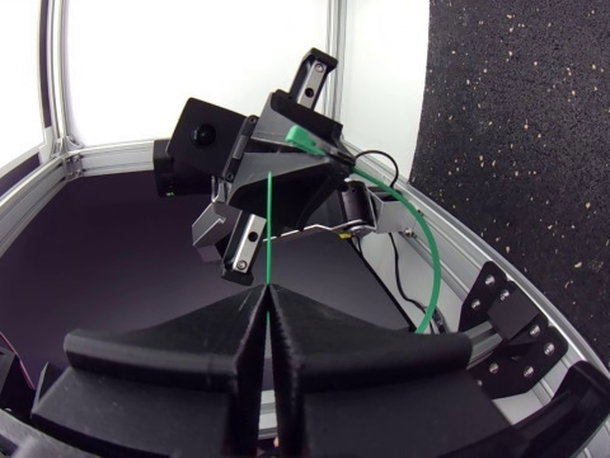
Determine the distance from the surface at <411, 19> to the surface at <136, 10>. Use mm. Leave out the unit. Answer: 637
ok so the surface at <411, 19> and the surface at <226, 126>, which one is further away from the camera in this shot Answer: surface at <411, 19>
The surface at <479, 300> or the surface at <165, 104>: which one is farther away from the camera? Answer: surface at <165, 104>
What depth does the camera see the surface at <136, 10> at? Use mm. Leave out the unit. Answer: 472
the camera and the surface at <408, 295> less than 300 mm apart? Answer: nope
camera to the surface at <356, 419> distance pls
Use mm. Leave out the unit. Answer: 36
